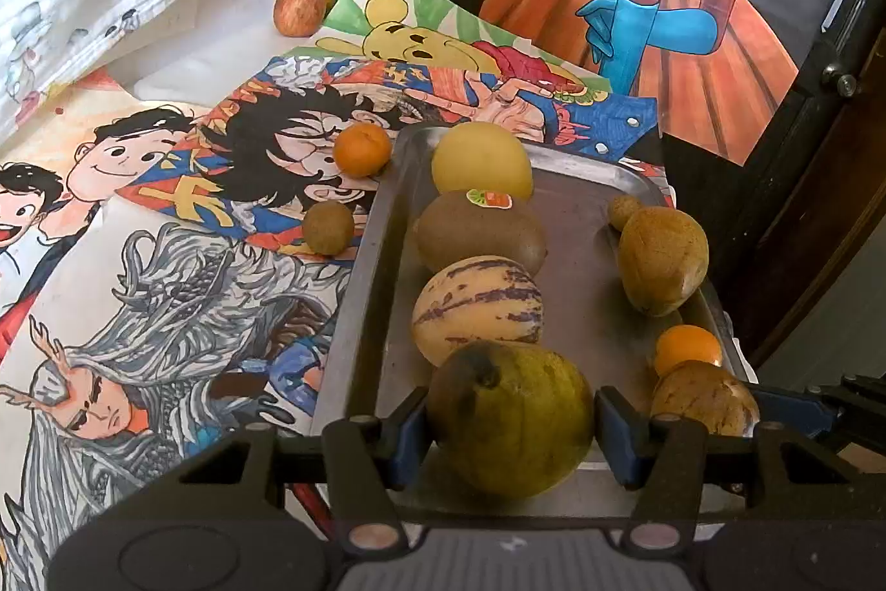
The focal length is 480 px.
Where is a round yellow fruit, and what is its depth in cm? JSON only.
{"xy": [482, 159], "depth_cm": 26.9}
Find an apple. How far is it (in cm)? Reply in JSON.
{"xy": [296, 12], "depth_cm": 42.4}
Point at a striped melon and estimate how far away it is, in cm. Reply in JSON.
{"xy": [477, 308], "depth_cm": 17.3}
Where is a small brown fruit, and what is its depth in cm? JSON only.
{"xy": [328, 227], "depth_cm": 21.9}
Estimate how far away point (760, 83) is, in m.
0.777
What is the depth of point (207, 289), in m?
0.183
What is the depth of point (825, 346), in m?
0.715
